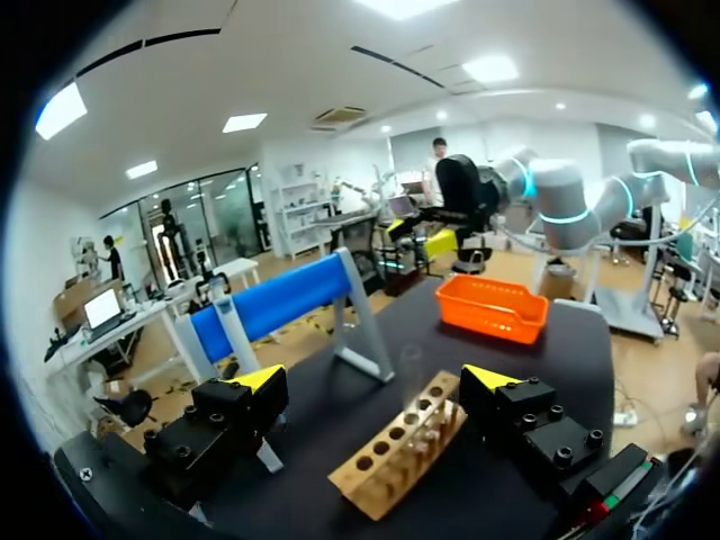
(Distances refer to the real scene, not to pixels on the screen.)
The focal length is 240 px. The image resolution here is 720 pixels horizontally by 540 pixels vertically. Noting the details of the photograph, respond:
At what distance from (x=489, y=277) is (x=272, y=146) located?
4.470m

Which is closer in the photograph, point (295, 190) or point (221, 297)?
point (221, 297)

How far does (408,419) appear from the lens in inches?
10.84

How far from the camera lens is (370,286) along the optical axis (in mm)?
1623

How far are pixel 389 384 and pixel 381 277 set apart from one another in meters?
1.293

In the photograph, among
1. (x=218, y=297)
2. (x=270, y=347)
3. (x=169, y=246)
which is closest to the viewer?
(x=218, y=297)

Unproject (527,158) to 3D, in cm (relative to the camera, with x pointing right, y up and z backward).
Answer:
(30.2, 24.0, -34.6)

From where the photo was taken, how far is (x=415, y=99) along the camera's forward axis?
311.1cm

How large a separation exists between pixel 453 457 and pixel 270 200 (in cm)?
499.6

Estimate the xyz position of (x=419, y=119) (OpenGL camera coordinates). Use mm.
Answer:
(987, 3364, -4073)

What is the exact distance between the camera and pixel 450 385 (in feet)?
1.072

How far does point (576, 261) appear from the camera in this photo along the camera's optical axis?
2445 millimetres

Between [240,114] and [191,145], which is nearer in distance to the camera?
[240,114]

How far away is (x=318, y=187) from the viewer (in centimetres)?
480.8

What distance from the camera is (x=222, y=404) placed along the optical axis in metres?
0.063

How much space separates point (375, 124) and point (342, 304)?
486.8 cm

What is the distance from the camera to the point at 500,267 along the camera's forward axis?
2759mm
